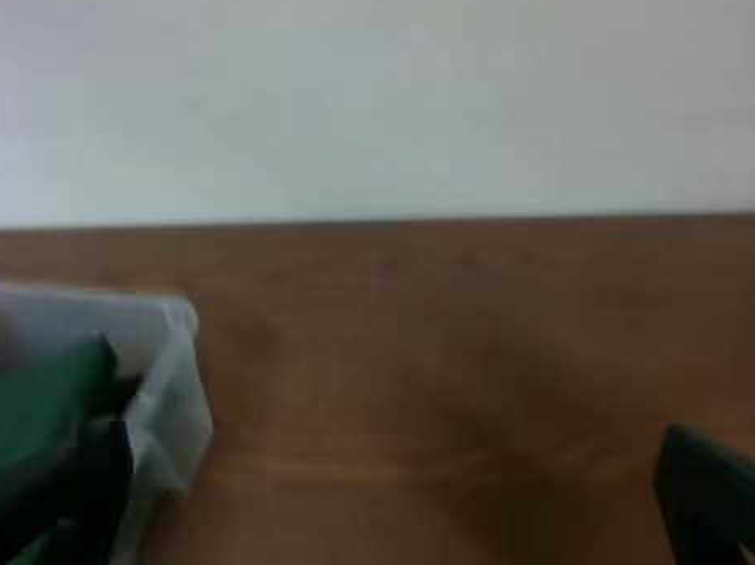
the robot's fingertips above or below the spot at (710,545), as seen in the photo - above
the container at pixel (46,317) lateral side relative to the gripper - left
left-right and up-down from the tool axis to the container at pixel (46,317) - left by 0.288 m, then down by 0.146 m
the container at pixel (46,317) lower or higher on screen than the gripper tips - higher
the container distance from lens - 0.435 m
